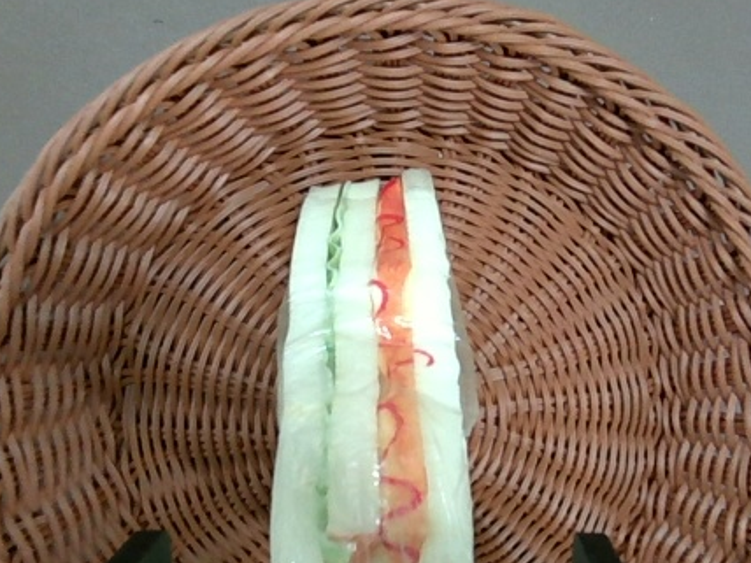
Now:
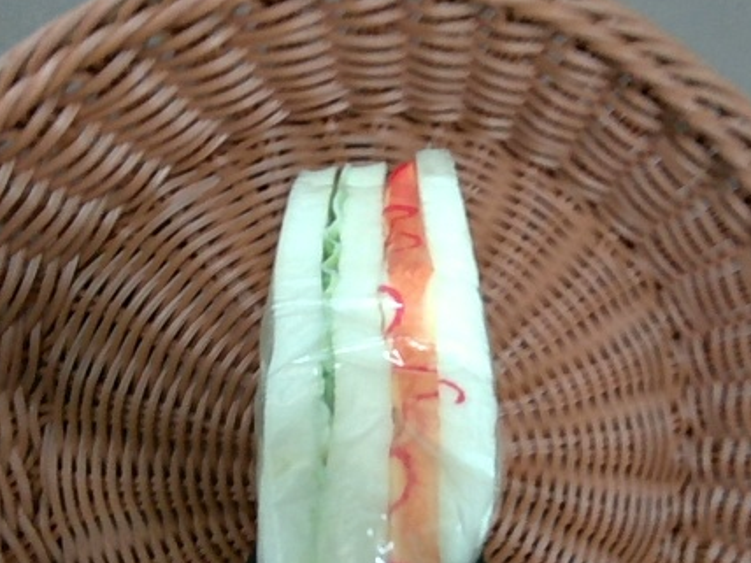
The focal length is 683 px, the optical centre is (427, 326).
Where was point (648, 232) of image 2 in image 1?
[624, 226]
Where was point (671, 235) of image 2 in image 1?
[643, 229]
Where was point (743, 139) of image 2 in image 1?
[696, 150]
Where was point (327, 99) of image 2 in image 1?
[357, 117]
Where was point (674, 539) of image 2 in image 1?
[650, 486]
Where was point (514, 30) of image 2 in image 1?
[509, 62]
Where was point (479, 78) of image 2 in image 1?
[482, 100]
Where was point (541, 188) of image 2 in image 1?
[535, 189]
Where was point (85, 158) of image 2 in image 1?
[164, 168]
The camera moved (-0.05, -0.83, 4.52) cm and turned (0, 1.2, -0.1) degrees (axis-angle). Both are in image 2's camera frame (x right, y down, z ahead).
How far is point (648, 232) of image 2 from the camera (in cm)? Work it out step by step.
Match in image 1: (624, 226)
Lens distortion: small
With the camera's turn undone = (624, 226) rotated by (0, -1.2, 0.1) degrees = (609, 227)
Parallax in x = 609 - 648 = -39 px
Pixels from centre = 609 - 427 = 182 px
Depth = (focal length · move right - pixels from centre · move ahead) / parallax = (683 · (-0.05) - 182 · 4.52) / (-39) = (-34.15 - 822.64) / (-39) = -856.79 / (-39) = 22.0 cm
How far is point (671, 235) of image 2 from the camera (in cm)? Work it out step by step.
Match in image 1: (643, 229)
Lens distortion: small
With the camera's turn undone = (643, 229) rotated by (0, -1.2, 0.1) degrees = (628, 230)
Parallax in x = 628 - 671 = -43 px
Pixels from centre = 628 - 427 = 201 px
Depth = (focal length · move right - pixels from centre · move ahead) / parallax = (683 · (-0.05) - 201 · 4.52) / (-43) = (-34.15 - 908.52) / (-43) = -942.67 / (-43) = 21.9 cm
